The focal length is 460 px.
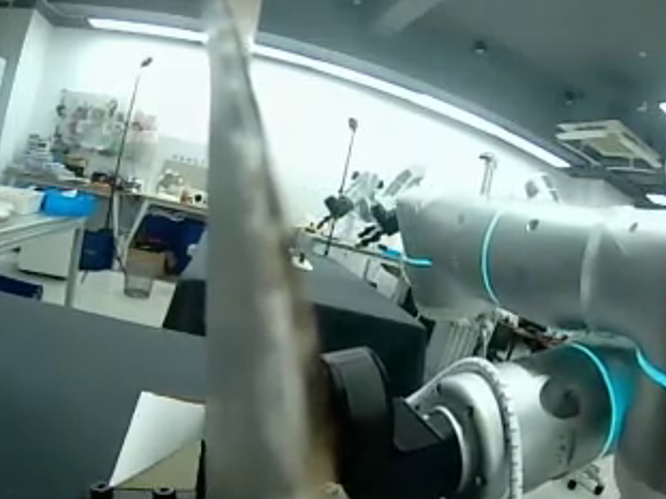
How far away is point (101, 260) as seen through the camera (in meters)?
3.713

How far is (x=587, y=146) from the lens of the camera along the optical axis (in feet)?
14.216

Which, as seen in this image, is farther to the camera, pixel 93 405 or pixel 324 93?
pixel 324 93

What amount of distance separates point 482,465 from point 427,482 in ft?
0.123

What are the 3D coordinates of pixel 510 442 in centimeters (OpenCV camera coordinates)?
(11.8, 11.4, 24.9)

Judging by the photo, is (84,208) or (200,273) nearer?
(200,273)

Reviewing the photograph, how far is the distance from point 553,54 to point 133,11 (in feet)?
14.055

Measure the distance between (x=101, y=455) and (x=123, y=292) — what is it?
128.50 inches

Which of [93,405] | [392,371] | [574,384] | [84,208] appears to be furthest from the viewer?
[84,208]

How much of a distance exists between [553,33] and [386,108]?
2.078 meters

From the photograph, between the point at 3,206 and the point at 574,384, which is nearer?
the point at 574,384

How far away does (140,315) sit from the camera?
9.443 ft

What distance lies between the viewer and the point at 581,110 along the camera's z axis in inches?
181.46

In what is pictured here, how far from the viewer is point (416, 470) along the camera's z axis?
24.4cm

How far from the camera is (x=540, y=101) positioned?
4848 millimetres

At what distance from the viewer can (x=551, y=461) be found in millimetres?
261

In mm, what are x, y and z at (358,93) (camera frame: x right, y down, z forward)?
(345, -1698, 4752)

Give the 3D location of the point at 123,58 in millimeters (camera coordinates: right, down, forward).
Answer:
(-2098, -2102, 4126)

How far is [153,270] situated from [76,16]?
2.828 metres

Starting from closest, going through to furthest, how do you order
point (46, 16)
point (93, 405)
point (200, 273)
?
point (93, 405) < point (200, 273) < point (46, 16)

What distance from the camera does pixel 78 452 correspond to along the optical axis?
32.5 cm

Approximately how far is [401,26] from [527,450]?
4.408 m

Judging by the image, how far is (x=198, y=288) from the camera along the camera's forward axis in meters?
1.117
